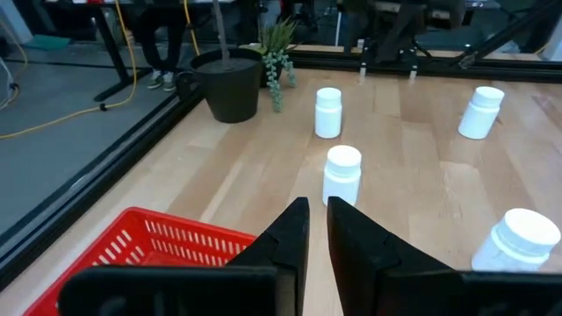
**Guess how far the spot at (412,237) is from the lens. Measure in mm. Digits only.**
295

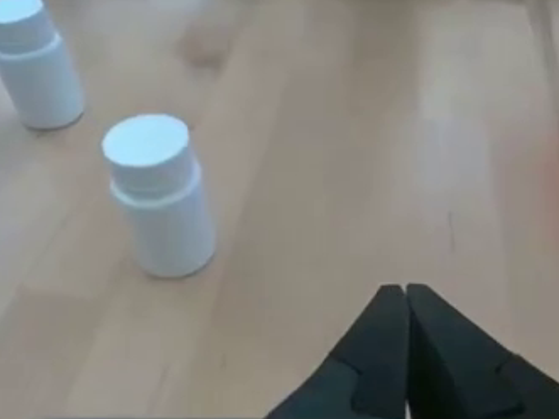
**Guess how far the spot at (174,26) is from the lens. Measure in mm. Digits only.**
472

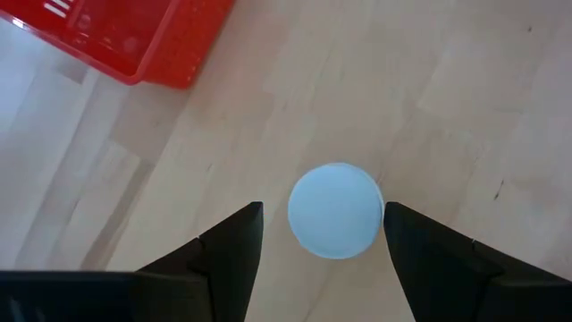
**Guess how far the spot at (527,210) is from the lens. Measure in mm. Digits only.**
153

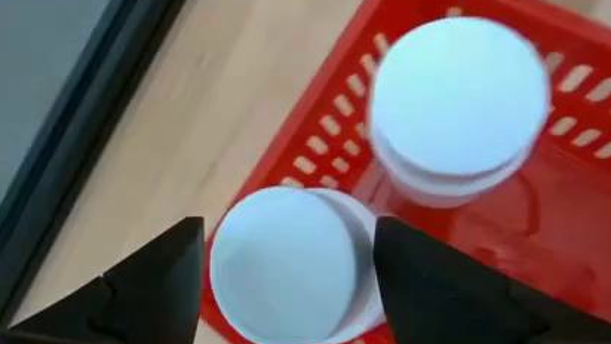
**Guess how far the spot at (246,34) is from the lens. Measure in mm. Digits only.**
191

